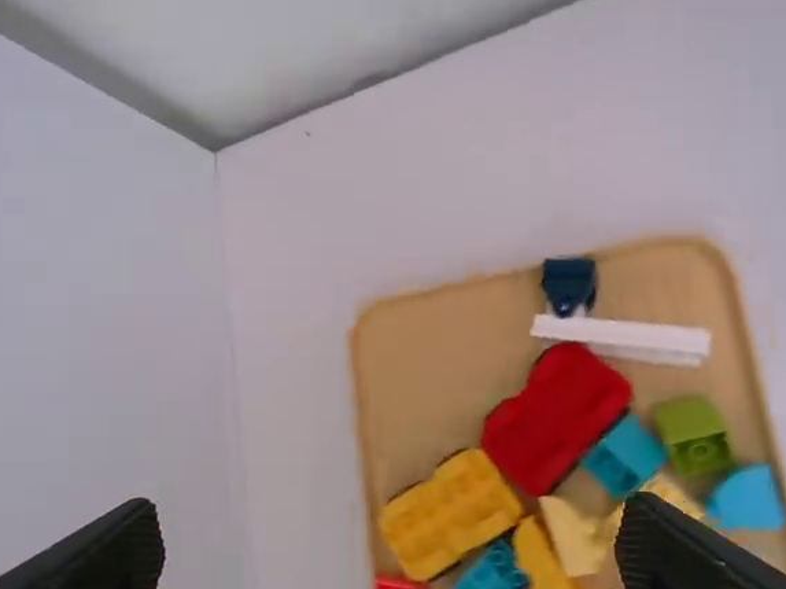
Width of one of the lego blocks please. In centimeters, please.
5.3 cm
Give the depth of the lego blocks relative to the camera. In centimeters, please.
35.8 cm
